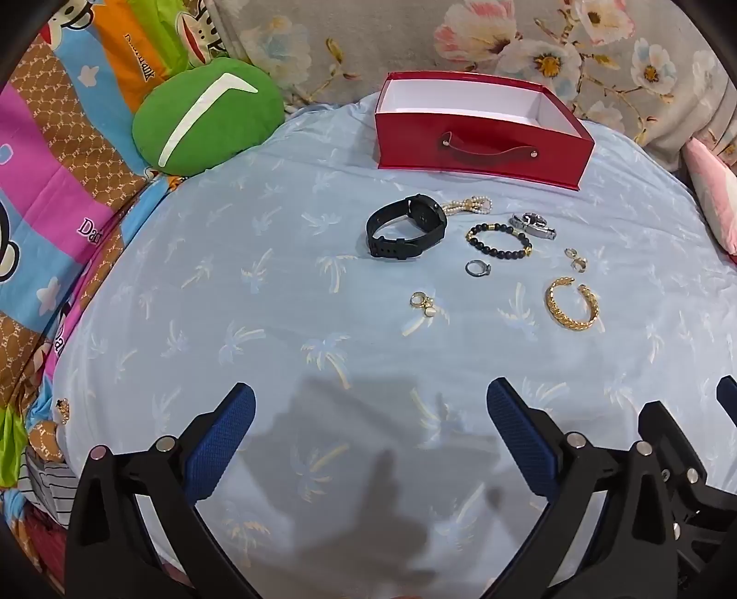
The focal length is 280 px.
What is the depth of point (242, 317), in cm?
25.3
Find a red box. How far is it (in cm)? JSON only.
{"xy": [436, 119], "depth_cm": 30.7}
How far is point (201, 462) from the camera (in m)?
0.063
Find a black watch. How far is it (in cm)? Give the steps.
Pixel: (420, 208)
Endpoints: (367, 244), (445, 214)
Size in the image = sqrt((445 - 367)^2 + (244 - 214)^2) = 84 px
Actual size ≈ 8.1 cm
Distance from the camera = focal length * actual size / size in the image = 280 * 8.1 / 84 = 27.0 cm
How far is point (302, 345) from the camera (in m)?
0.230
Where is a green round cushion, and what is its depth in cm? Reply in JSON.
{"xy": [219, 108], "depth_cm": 44.1}
